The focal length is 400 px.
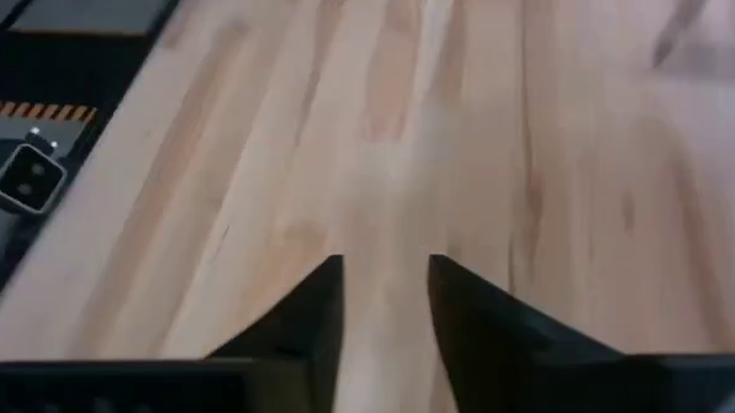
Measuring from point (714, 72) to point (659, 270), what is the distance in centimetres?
20.9

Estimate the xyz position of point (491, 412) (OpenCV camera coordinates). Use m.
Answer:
(0.022, 0.037, 0.072)

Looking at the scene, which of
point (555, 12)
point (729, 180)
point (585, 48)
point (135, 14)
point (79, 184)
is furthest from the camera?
point (135, 14)

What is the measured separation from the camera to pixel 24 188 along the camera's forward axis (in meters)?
0.297

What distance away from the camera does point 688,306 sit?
26.2 centimetres

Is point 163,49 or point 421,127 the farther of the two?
point 163,49

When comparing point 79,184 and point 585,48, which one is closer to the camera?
point 79,184

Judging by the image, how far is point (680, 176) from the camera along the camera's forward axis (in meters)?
0.308

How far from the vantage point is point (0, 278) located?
0.295 metres

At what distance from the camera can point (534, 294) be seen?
272 mm

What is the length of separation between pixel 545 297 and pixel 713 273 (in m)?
0.113

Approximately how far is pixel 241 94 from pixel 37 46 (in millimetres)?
2277

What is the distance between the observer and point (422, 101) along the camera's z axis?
1.186 ft

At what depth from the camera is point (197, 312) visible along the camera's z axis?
0.910 feet

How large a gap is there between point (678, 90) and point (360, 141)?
0.905 ft

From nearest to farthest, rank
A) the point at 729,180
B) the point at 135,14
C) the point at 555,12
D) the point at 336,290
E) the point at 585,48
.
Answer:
the point at 336,290, the point at 729,180, the point at 585,48, the point at 555,12, the point at 135,14

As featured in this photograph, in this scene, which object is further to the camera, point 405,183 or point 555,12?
point 555,12

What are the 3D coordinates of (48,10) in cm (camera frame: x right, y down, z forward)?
(-169.9, -104.5, 209.6)

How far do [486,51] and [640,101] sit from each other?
139 millimetres

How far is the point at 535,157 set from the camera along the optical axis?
326mm

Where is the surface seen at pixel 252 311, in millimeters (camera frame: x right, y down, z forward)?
(-80, 72, 276)

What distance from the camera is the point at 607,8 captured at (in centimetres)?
40.8

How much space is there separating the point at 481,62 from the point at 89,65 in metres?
2.073
